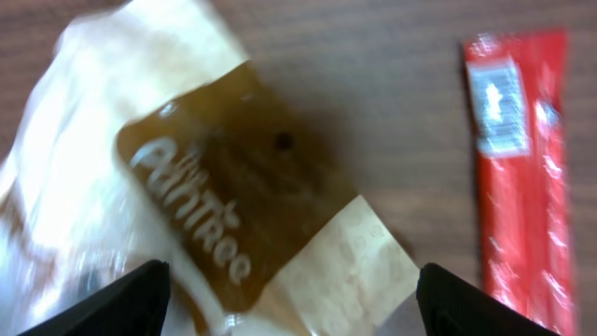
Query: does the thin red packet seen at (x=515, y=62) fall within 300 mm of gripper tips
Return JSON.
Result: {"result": true}
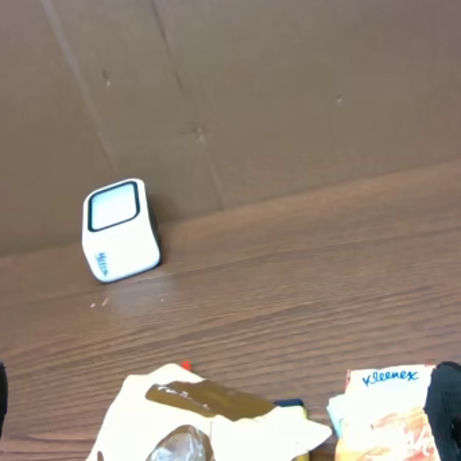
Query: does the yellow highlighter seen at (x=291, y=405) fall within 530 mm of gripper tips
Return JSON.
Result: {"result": true}
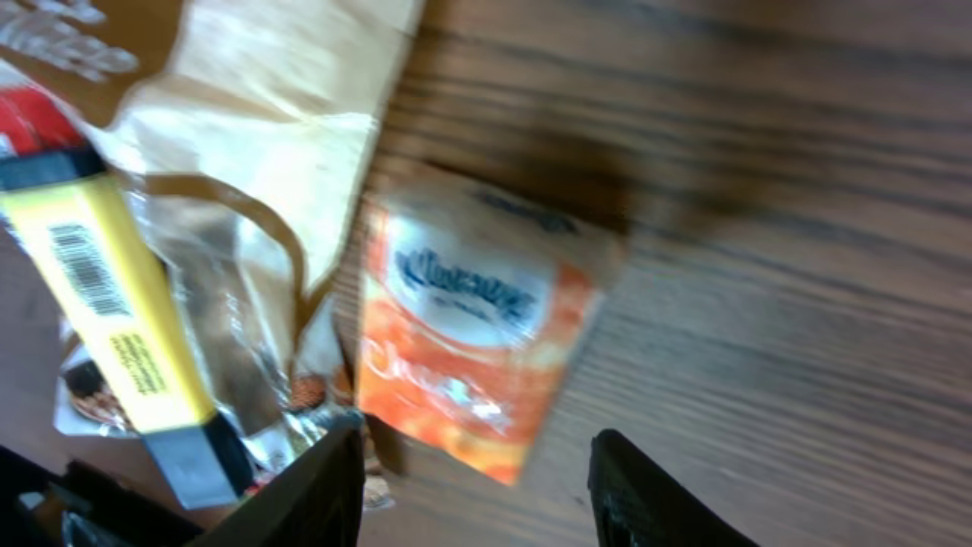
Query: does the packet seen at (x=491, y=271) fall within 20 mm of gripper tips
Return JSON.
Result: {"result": false}
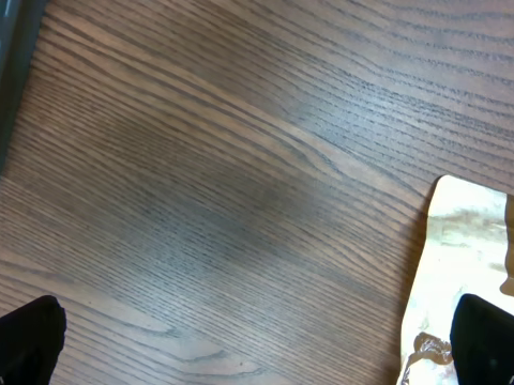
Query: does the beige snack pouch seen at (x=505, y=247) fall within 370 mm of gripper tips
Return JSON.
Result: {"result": true}
